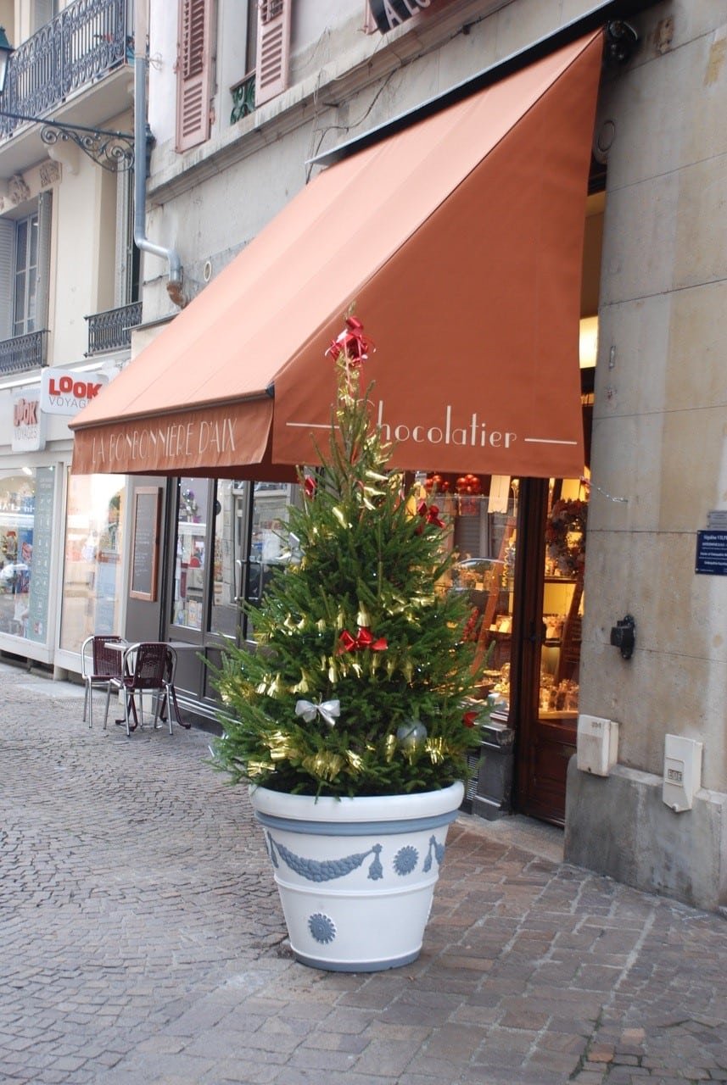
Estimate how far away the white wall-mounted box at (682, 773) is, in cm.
574.2
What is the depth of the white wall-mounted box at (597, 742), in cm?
626.2
